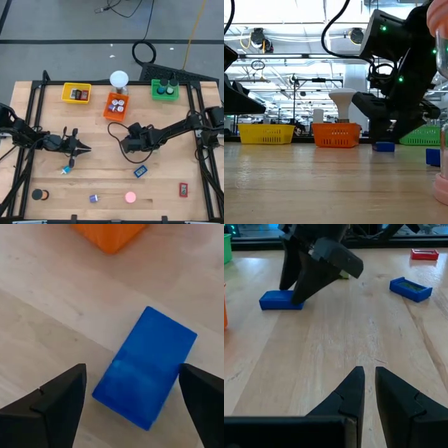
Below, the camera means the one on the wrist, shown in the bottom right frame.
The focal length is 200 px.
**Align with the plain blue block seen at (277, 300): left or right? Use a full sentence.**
To reach the plain blue block seen at (277, 300), the hand has to go left.

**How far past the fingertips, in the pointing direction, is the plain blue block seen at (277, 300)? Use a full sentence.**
Looking down the gripper's axis, the fingertips are behind the plain blue block seen at (277, 300) by 19.6 centimeters.

